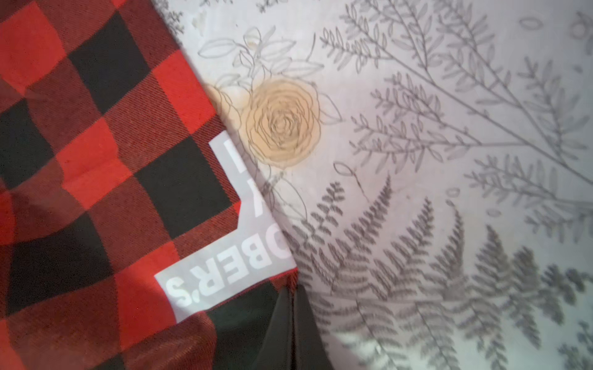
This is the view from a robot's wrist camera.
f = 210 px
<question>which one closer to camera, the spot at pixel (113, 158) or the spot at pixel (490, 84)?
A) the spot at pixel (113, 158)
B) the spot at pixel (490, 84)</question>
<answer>B</answer>
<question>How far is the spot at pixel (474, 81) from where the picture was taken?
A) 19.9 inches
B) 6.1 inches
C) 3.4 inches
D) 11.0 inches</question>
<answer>C</answer>
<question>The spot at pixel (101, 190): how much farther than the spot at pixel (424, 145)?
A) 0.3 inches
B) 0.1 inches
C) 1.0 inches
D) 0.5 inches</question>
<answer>C</answer>
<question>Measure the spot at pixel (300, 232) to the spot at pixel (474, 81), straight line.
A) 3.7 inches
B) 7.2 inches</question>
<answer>A</answer>
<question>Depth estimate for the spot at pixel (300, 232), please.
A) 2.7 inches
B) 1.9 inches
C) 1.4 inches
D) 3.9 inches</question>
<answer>D</answer>
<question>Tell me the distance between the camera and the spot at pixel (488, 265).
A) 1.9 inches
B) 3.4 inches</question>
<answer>B</answer>
